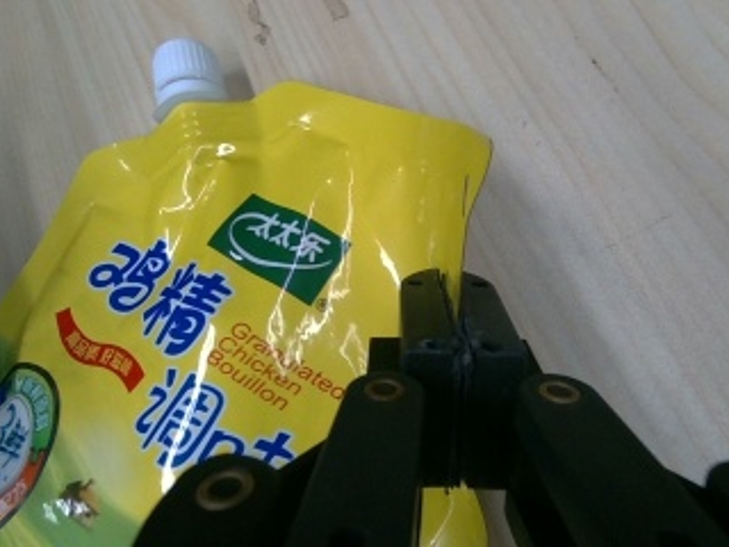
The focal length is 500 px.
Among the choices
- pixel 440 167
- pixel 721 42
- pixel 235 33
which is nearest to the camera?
pixel 440 167

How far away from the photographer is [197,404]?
0.116 meters

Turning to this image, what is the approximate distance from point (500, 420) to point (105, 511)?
0.304 ft

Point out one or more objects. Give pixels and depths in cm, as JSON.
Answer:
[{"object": "white screw cap", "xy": [187, 69], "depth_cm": 14.3}]

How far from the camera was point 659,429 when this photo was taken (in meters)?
0.109

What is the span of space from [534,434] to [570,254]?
7.2 centimetres

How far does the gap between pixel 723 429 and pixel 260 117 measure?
0.142m

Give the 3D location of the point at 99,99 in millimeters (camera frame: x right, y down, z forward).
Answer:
(-92, -61, 176)

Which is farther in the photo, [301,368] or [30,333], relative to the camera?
[30,333]

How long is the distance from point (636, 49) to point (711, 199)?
0.047 metres

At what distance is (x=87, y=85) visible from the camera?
0.588 feet

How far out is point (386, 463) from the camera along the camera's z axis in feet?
0.188

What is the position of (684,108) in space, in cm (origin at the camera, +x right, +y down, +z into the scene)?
(8.5, -4.4, 12.5)

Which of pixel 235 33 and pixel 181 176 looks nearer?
pixel 181 176

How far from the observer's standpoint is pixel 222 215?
13.3cm

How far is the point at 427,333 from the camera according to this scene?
8.0 centimetres

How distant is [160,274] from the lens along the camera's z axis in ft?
0.439

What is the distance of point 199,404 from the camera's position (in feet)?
0.379
